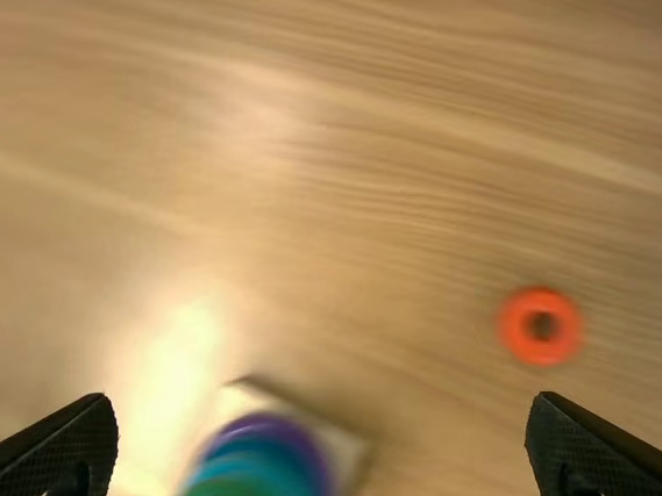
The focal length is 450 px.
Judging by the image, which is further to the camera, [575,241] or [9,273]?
[9,273]

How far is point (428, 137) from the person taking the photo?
0.917ft

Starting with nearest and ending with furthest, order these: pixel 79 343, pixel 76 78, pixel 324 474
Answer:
1. pixel 324 474
2. pixel 79 343
3. pixel 76 78

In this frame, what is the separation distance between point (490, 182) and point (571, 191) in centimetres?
4.7

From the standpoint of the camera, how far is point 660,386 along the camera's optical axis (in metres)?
0.252

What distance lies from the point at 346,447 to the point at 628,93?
10.38 inches

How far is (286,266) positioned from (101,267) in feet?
0.403

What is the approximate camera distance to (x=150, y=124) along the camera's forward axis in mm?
297

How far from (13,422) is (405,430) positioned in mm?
251

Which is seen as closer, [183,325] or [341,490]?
[341,490]

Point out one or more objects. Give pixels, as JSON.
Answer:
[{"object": "orange-red ring", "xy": [514, 325]}]

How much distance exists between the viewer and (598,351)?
257 millimetres

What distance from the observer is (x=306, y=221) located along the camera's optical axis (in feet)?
0.920

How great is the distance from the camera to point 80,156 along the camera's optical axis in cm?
30.0

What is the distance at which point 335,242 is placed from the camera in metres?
0.277

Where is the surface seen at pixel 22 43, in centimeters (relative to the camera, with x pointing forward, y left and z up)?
(31.4, 21.9, 14.6)

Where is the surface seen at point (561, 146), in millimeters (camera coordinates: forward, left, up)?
(272, -137, 60)

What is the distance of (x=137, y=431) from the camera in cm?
27.5
